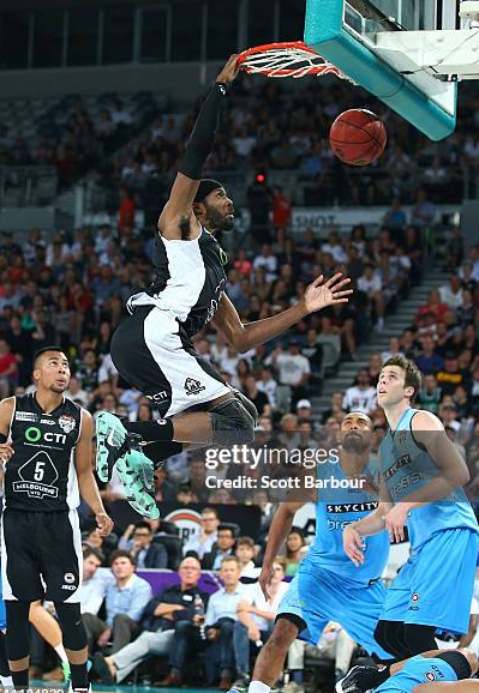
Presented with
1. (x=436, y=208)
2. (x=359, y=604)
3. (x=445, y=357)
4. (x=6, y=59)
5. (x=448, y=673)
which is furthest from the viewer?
(x=6, y=59)

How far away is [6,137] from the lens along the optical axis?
27.4 meters

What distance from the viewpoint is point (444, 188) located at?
68.8 feet

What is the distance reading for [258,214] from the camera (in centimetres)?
2104

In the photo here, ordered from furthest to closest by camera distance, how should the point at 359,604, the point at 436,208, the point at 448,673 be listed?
the point at 436,208
the point at 359,604
the point at 448,673

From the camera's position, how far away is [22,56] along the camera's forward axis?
29.5 metres

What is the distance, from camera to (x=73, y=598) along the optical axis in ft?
29.0

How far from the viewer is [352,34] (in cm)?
736

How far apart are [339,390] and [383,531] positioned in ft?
26.5

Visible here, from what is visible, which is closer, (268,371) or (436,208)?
(268,371)

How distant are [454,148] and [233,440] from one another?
15.5 m

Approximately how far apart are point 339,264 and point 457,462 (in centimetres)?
1172

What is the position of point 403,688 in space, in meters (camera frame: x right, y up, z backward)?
(0.78, -1.62, -6.03)

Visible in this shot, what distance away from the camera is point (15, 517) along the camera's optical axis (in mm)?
9033

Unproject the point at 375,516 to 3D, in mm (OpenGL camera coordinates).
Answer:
(859, -1076, -8057)

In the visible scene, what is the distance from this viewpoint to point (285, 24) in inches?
1075

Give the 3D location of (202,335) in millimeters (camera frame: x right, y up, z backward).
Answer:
(-536, 164, -18312)

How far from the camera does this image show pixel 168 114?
26865mm

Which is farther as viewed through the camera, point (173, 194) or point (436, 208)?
point (436, 208)

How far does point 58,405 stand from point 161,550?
3.50 meters

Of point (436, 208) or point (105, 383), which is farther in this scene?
point (436, 208)

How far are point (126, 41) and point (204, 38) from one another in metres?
1.90

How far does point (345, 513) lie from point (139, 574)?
11.8 ft
